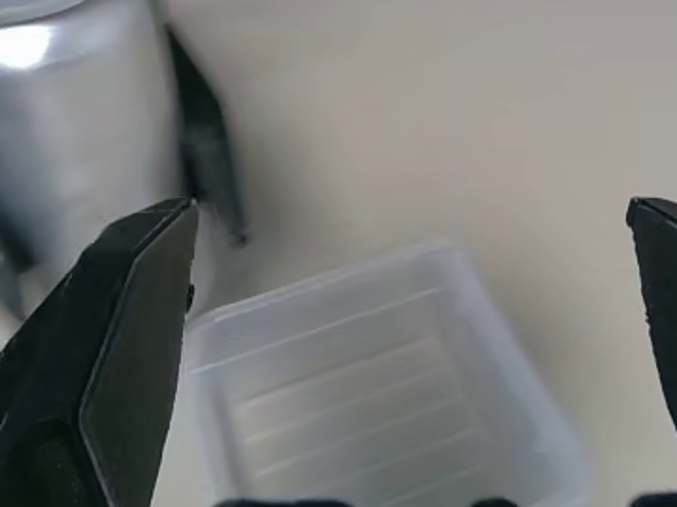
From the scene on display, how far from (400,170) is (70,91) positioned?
21.1 centimetres

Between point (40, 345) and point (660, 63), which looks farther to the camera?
point (660, 63)

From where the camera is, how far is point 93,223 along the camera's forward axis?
169 mm

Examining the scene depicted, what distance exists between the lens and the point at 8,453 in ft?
0.241

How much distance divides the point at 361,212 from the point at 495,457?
0.121m

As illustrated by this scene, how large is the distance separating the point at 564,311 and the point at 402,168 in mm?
102

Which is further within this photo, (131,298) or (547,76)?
(547,76)

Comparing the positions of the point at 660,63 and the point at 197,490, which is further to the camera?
the point at 660,63

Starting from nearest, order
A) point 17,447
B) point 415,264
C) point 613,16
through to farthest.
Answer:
point 17,447, point 415,264, point 613,16

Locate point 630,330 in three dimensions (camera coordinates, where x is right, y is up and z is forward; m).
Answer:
(0.106, -0.028, 0.271)

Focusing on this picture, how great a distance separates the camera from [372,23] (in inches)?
16.64

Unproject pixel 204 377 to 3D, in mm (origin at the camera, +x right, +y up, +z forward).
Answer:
(-49, -45, 279)

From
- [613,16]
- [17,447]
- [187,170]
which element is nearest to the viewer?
[17,447]

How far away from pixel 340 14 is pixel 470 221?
0.184 meters

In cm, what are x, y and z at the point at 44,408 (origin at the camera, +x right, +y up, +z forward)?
(-3.0, -1.6, 7.8)

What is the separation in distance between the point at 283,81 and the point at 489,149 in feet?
0.391

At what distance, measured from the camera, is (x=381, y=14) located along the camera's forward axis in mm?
430

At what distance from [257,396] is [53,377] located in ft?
0.639

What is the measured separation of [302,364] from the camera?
0.906 ft

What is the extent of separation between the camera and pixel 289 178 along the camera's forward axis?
340mm

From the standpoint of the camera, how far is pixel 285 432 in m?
0.261

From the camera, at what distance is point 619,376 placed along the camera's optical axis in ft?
0.855

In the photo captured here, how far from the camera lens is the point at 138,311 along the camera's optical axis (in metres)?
0.096
